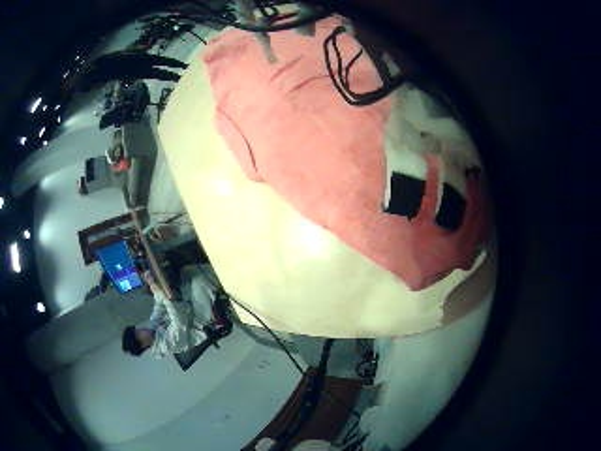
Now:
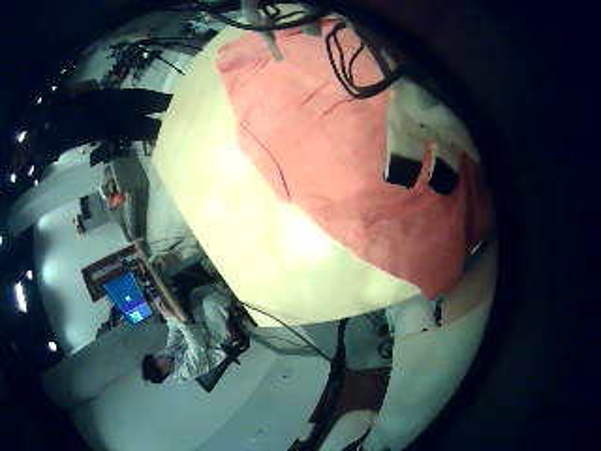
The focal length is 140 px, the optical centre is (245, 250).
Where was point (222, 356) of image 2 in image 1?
[202, 337]
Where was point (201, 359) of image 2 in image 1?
[182, 338]
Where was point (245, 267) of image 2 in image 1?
[234, 260]
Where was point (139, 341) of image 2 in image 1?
[125, 310]
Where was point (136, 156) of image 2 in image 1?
[148, 123]
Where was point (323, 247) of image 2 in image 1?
[326, 260]
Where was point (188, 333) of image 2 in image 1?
[173, 310]
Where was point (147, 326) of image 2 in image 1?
[134, 296]
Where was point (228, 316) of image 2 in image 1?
[214, 299]
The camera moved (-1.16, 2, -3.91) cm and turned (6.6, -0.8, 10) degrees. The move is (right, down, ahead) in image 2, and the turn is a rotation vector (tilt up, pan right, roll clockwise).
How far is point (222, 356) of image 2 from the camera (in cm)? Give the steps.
Match in image 1: (202, 337)
Lens distortion: too large to triangulate
Estimated depth ≈ 110.2 cm
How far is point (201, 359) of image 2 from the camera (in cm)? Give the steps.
Match in image 1: (182, 338)
Lens distortion: too large to triangulate
Estimated depth ≈ 91.5 cm
